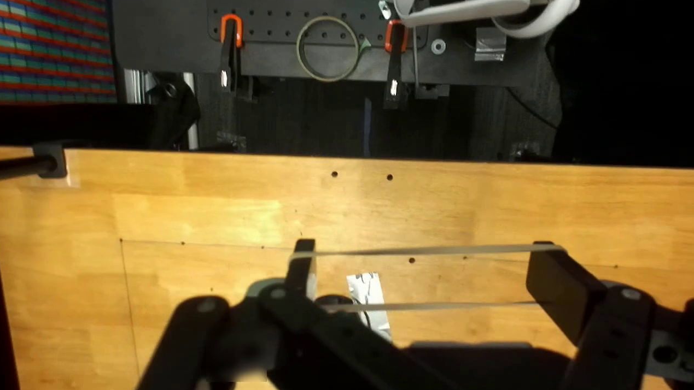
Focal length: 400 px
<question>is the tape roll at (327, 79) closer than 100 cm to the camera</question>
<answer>Yes.</answer>
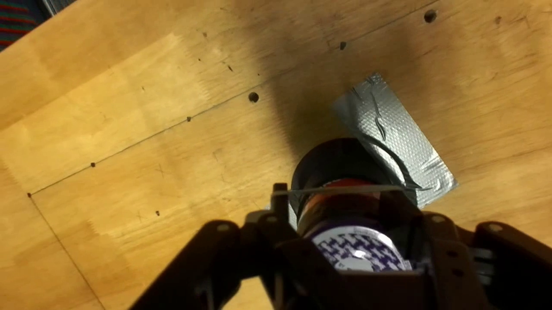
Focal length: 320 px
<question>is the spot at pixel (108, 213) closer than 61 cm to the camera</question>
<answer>Yes.</answer>
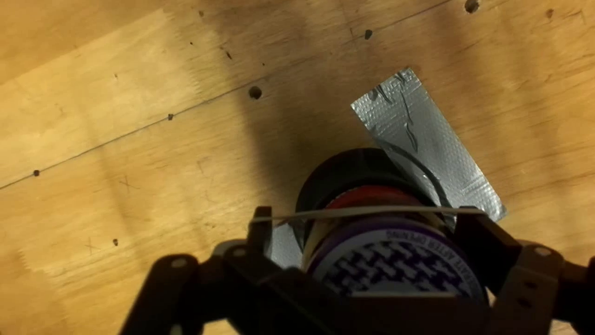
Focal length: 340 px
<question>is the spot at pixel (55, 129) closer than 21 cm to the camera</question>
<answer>No.</answer>
